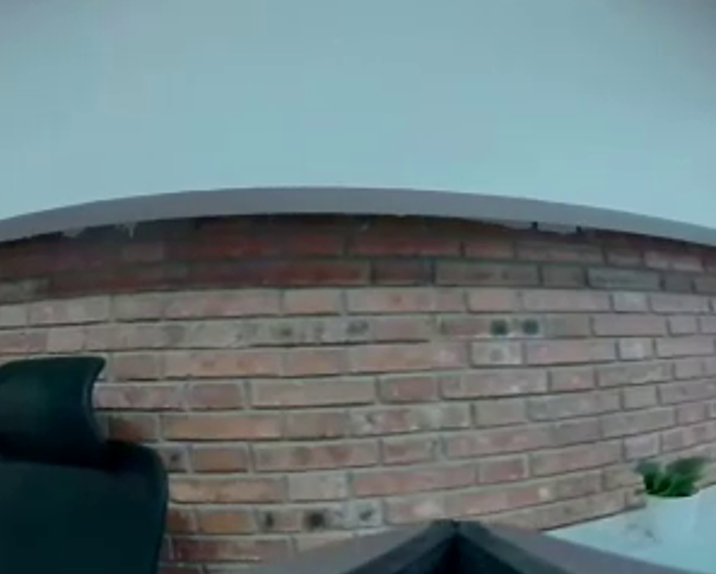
If you stretched a string from the spot at (x=712, y=498) straight to the spot at (x=514, y=22), how long would it be? [cm] Digits only.
124.6

Estimate depth: the spot at (x=712, y=498). [cm] Digits only.
48.5

What depth does the camera see the spot at (x=358, y=440) at? [cm] Digits only.
64.3

